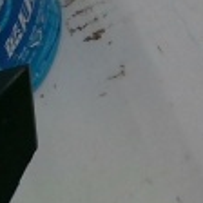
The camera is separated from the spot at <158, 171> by 259mm.
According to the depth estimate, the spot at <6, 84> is 89mm from the camera.
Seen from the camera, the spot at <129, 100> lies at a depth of 271mm.
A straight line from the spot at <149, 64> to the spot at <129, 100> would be 29mm long.
